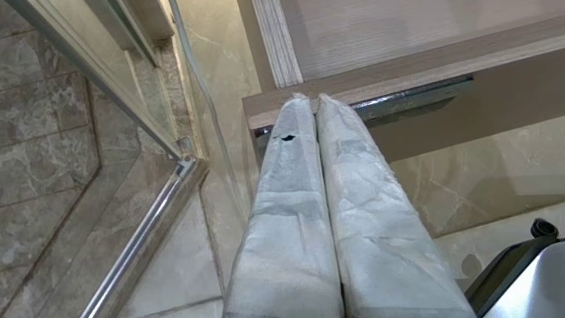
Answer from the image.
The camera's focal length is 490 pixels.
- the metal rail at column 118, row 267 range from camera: 56cm
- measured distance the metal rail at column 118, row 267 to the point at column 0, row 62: 31cm
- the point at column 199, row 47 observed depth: 65cm
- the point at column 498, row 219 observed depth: 61cm
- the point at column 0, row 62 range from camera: 62cm
